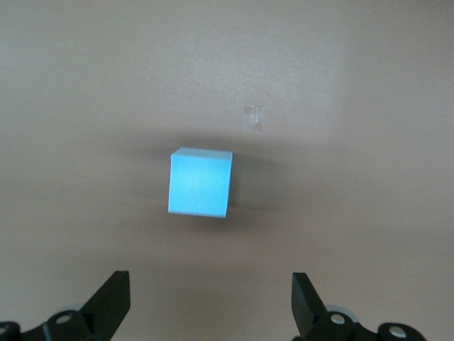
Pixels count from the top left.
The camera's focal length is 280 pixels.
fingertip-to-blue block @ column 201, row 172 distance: 14 cm.
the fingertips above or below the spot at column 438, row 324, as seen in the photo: Above.
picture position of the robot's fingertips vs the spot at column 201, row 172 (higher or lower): Lower.
